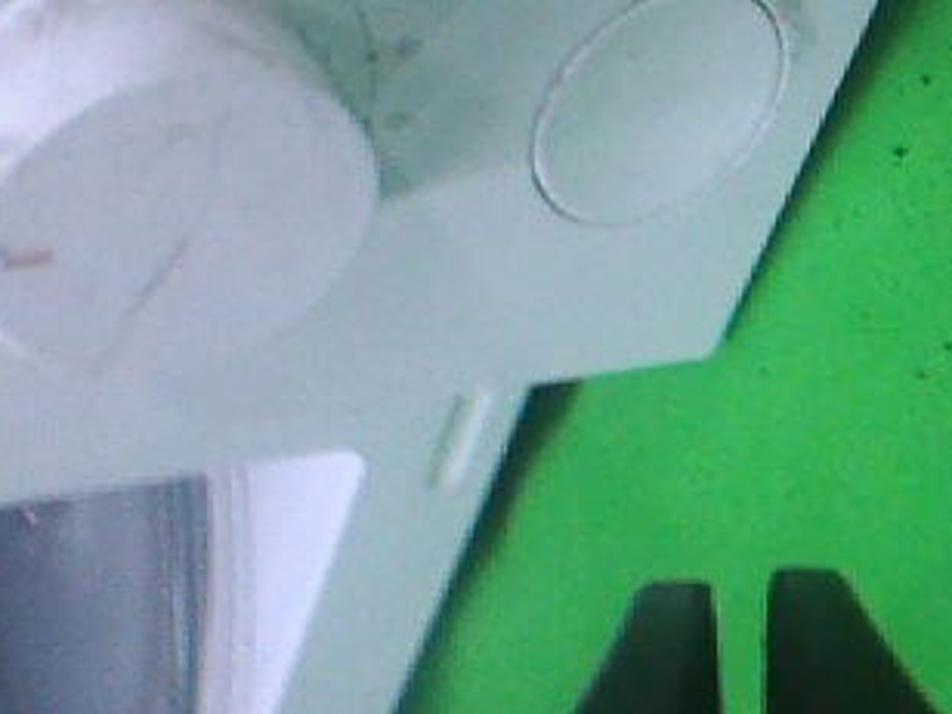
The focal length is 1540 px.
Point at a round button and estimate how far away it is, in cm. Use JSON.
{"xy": [663, 100], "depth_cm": 17.8}
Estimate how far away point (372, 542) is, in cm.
21.9
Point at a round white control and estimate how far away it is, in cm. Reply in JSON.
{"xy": [149, 174], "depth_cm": 13.0}
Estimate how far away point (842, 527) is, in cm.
22.2
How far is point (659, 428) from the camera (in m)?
0.253
